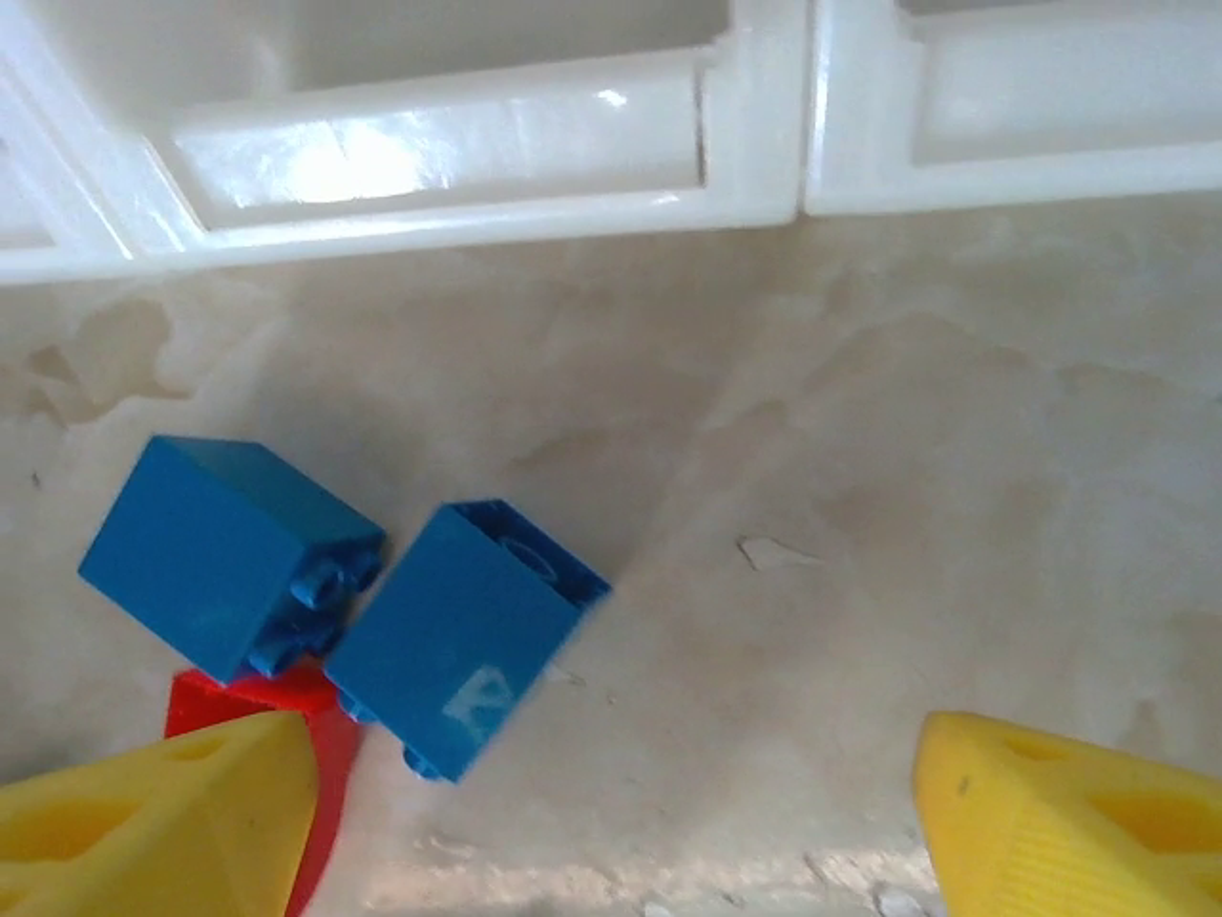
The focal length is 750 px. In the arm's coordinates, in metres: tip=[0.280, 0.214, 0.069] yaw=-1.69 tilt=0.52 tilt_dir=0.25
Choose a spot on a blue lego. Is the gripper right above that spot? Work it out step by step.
Blue lego: at (222, 549)
Going straight down, the gripper lands at: (673, 647)
Offset right in the image ≈ -0.079 m
Offset up in the image ≈ 0.021 m
Image right, in the arm's axes = (cos(yaw), sin(yaw)) = (cos(-1.69), sin(-1.69)) = (-0.119, -0.993)
Image up, in the arm's axes = (-sin(yaw), cos(yaw)) = (0.993, -0.119)
Move = offset right * image right + offset up * image up = -0.079 * (-0.119, -0.993) + 0.021 * (0.993, -0.119) = (0.030, 0.076) m
New position = tip + move = (0.280, 0.214) + (0.030, 0.076) = (0.310, 0.290) m
Distance to move = sqrt(0.030^2 + 0.076^2) = 0.082 m
Lined up (within 0.02 m)? 0.082 >= 0.02, so no
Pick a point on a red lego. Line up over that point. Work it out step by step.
Red lego: at (201, 702)
Going straight down, the gripper lands at: (673, 647)
Offset right in the image ≈ -0.090 m
Offset up in the image ≈ -0.010 m
Image right, in the arm's axes = (cos(yaw), sin(yaw)) = (cos(-1.69), sin(-1.69)) = (-0.119, -0.993)
Image up, in the arm's axes = (-sin(yaw), cos(yaw)) = (0.993, -0.119)
Move = offset right * image right + offset up * image up = -0.090 * (-0.119, -0.993) + (-0.010) * (0.993, -0.119) = (0.001, 0.091) m
New position = tip + move = (0.280, 0.214) + (0.001, 0.091) = (0.281, 0.305) m
Distance to move = sqrt(0.001^2 + 0.091^2) = 0.091 m
Already lined up (within 0.02 m)? 0.091 >= 0.02, so no
